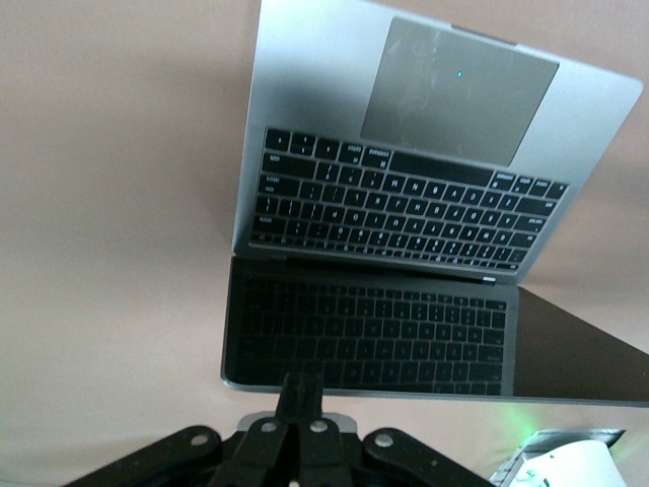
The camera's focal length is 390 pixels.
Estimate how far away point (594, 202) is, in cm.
37.6
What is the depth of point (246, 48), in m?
0.26
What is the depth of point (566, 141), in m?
0.33
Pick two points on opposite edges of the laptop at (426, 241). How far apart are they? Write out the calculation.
Actual size ≈ 24.7 cm
Edge pixels: (408, 393), (454, 26)
Apparent size = √((454 − 408)² + (393 − 26)²) = 370 px
